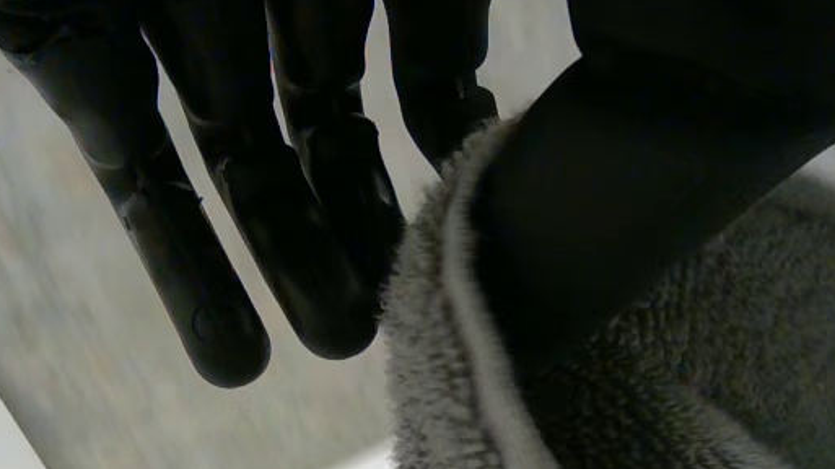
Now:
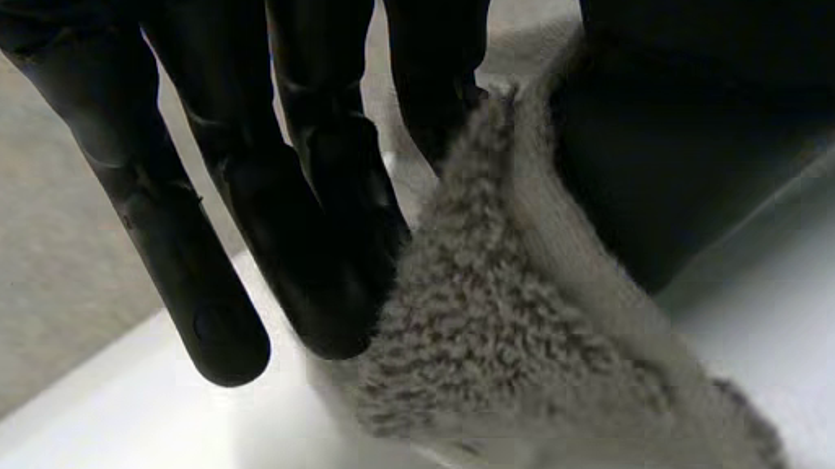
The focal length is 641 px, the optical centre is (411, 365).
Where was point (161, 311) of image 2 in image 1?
out of view
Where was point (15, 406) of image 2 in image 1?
out of view
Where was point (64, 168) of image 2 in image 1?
[286, 369]
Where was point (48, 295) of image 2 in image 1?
[255, 453]
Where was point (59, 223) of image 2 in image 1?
[274, 405]
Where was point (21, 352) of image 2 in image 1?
out of view
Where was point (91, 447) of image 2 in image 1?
out of view
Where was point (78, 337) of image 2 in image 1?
out of view
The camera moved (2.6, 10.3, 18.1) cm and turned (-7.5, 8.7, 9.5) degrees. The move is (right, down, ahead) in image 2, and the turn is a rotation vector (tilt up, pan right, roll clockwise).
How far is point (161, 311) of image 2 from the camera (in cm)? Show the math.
In image 1: out of view, so can't triangulate
Depth ≈ 55.6 cm
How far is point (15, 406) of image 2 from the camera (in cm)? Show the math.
In image 1: out of view, so can't triangulate
Depth ≈ 54.1 cm
